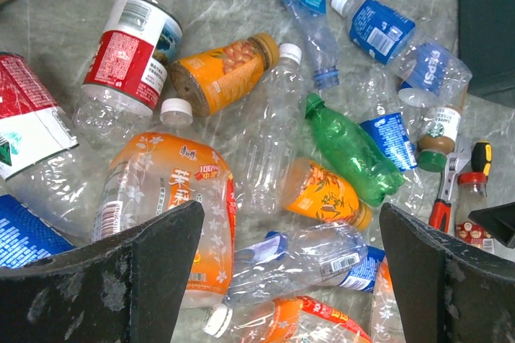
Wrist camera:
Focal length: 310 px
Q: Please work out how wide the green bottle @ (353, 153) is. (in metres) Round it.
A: Looks like 0.06 m.
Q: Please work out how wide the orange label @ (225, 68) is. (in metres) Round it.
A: Looks like 0.05 m.
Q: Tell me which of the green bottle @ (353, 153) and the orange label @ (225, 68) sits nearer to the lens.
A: The orange label, I think.
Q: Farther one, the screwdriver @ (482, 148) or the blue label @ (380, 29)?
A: It would be the screwdriver.
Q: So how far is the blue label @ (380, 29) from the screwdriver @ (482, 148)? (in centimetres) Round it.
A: Around 29 cm.
